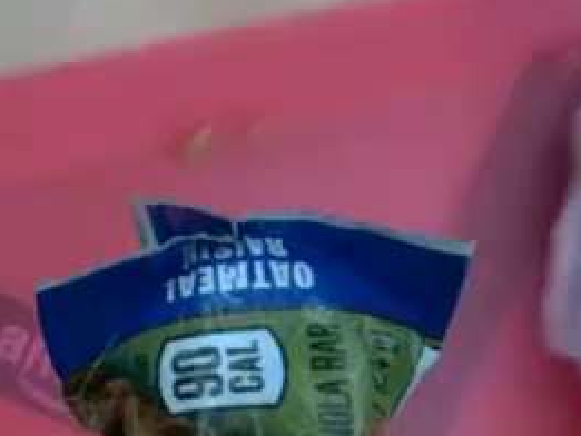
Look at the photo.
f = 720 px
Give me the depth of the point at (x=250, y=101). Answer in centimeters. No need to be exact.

roughly 19 cm

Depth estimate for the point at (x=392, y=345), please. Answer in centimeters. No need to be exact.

roughly 8 cm

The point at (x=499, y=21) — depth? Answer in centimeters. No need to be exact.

roughly 22 cm

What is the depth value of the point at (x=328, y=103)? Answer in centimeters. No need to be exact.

roughly 20 cm

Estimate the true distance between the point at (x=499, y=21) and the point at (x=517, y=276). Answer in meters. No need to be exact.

roughly 0.07 m

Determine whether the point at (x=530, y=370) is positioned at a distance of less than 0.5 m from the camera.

yes

